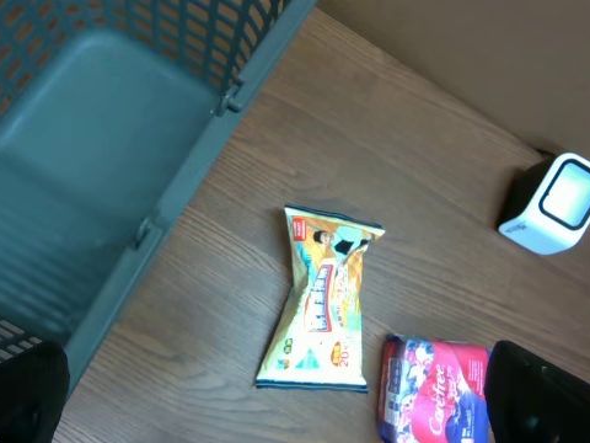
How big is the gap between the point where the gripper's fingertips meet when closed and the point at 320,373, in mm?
412

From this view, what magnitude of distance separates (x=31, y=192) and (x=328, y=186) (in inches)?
14.76

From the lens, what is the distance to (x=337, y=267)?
50.4cm

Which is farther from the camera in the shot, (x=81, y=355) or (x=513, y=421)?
(x=81, y=355)

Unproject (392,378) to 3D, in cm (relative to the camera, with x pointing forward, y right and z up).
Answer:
(49.1, 11.8, -19.0)

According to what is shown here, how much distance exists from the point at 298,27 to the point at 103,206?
328 mm

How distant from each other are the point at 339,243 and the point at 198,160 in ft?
0.95

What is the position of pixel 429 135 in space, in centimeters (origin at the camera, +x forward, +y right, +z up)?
(62.3, 20.4, 13.1)

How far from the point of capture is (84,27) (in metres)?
0.49

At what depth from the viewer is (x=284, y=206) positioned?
54.3 centimetres

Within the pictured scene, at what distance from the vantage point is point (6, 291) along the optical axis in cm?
41.3

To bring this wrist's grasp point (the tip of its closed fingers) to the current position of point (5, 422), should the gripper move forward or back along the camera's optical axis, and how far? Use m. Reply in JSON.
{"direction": "back", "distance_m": 0.028}

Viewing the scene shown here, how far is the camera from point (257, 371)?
0.49 metres

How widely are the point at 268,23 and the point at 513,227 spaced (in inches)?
17.93

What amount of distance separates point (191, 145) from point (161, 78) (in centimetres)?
10.2

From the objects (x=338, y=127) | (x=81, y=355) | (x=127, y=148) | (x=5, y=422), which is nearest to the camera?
(x=5, y=422)

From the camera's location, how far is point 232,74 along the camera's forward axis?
464 mm

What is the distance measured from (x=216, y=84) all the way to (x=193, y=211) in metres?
0.17

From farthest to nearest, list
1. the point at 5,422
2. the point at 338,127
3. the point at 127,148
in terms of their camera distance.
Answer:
1. the point at 338,127
2. the point at 127,148
3. the point at 5,422

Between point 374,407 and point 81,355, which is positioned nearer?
point 81,355

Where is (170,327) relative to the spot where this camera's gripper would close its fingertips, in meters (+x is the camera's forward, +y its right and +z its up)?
(0.379, -0.145, -0.095)

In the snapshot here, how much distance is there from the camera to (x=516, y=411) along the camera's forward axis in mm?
81

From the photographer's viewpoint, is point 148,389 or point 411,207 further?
point 411,207

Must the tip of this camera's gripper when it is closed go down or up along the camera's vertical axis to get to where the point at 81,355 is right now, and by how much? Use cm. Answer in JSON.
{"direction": "down", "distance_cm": 3.3}

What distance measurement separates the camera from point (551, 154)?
2.175 feet

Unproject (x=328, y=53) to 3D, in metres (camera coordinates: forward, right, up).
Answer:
(0.612, 0.050, 0.256)

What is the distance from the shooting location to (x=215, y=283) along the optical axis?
499mm
